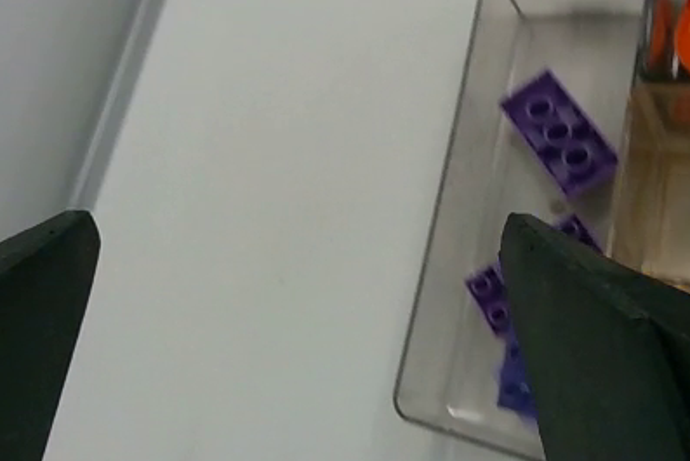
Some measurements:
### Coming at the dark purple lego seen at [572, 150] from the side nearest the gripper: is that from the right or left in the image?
left

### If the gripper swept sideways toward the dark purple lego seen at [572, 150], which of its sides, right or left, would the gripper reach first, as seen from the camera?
left

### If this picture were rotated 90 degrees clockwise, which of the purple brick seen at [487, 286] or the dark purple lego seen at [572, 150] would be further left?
the purple brick

